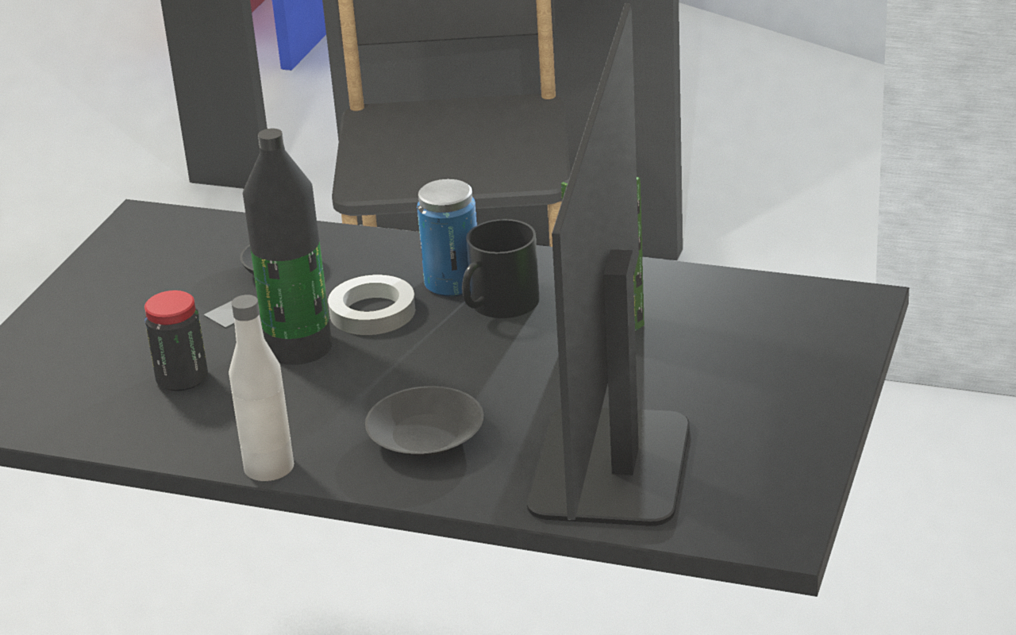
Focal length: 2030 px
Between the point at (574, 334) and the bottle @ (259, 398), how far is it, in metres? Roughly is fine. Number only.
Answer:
0.5
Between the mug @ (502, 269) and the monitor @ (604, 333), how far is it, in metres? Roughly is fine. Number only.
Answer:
0.4
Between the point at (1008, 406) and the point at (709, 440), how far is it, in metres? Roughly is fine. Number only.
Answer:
1.6
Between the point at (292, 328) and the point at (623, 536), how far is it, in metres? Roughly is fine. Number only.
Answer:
0.6
